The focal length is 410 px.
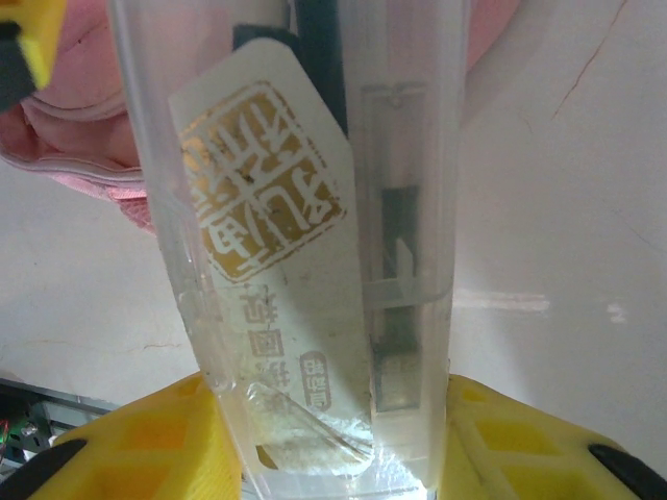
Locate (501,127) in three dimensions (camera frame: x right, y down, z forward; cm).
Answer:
(7.6, -5.5, 18.2)

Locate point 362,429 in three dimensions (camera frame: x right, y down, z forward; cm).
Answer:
(0.6, 3.4, 7.7)

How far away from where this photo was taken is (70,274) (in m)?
0.325

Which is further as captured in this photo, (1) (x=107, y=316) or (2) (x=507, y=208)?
(1) (x=107, y=316)

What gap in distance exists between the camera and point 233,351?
0.244ft

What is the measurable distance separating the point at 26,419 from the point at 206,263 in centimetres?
46.5

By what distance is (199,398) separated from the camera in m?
0.077

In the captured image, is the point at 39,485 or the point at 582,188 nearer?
the point at 39,485

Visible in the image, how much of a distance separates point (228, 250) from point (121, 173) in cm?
13.9

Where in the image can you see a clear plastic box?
(313,229)

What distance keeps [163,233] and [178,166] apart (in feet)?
0.044

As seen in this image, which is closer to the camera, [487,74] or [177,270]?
[177,270]

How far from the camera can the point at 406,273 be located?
2.79 inches

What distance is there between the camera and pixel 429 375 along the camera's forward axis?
7.8 centimetres

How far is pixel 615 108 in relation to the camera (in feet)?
0.541

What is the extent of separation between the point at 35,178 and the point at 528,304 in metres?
0.346

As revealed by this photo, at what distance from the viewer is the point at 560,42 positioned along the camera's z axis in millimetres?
165

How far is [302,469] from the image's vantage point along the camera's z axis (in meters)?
0.080
